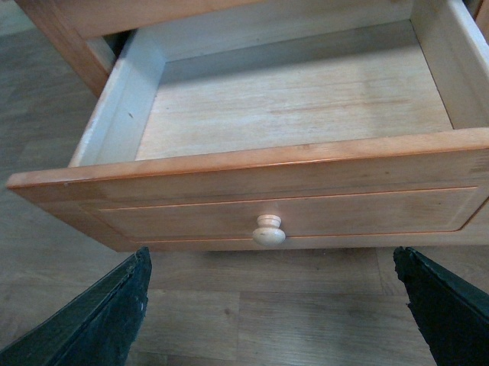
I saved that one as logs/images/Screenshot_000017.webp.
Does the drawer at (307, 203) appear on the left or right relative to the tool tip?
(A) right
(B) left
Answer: A
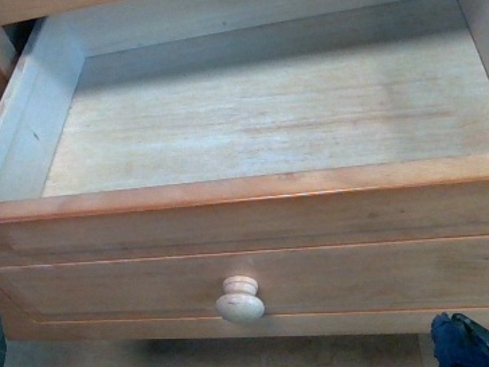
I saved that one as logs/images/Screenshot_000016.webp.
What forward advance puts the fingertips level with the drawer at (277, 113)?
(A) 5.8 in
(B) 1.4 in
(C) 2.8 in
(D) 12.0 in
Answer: D
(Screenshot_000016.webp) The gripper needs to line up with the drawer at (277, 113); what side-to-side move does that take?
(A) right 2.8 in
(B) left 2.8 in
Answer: A
